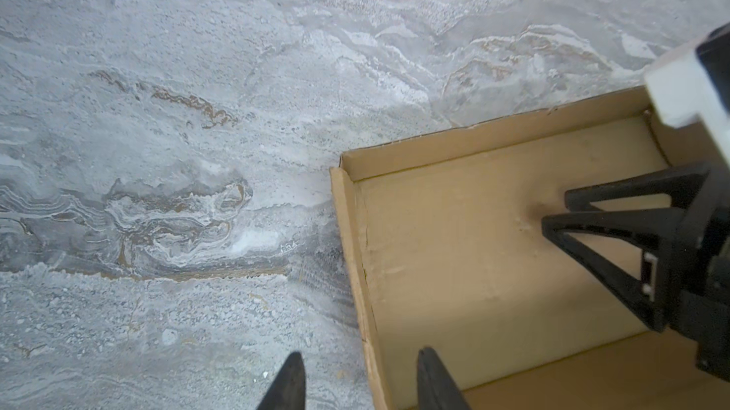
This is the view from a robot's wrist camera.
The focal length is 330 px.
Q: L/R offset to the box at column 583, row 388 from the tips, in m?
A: Should be 0.142 m right.
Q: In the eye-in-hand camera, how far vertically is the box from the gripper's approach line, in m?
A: Just 0.116 m down.
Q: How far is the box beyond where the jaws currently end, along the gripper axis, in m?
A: 0.068 m more.
